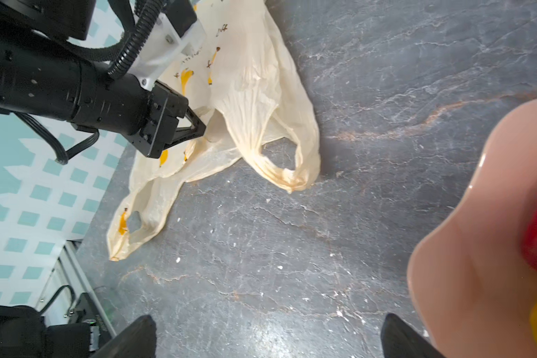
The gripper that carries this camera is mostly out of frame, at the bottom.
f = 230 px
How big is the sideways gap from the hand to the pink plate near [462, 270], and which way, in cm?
right by 11.9 cm
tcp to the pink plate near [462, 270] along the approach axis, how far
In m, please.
about 0.049 m
